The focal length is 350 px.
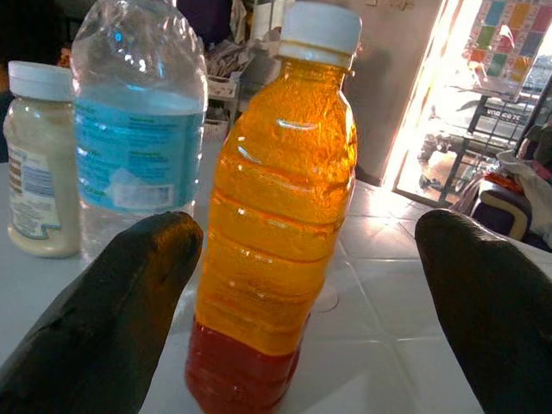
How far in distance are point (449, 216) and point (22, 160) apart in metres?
0.251

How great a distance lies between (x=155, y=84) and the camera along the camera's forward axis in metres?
0.148

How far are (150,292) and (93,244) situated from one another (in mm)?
138

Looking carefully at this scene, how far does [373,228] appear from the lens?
0.441 meters

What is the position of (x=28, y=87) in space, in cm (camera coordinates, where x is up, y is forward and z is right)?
(7.2, 21.4, -15.2)

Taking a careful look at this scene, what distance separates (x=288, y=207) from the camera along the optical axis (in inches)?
4.85

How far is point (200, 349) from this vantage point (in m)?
0.162

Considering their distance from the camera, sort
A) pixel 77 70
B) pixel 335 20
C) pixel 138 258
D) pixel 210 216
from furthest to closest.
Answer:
pixel 77 70 > pixel 210 216 > pixel 335 20 > pixel 138 258

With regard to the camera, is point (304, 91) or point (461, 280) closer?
point (461, 280)

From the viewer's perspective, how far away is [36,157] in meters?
0.225

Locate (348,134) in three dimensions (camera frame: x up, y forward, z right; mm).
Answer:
(24, 122, 25)

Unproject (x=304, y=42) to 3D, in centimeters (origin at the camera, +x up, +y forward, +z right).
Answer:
(5.3, 11.6, 0.9)

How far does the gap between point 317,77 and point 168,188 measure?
0.292 feet

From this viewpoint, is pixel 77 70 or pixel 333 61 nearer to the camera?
pixel 333 61

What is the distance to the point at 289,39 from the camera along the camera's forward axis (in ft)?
0.389

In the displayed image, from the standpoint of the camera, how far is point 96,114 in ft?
0.508

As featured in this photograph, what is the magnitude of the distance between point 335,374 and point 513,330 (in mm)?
179

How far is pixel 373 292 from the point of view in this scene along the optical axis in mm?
311

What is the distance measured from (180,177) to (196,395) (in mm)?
109

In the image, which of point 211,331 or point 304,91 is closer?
point 304,91

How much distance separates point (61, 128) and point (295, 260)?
0.612ft

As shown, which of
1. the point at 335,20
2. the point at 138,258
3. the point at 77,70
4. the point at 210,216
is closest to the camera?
the point at 138,258

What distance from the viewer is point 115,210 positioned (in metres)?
0.168
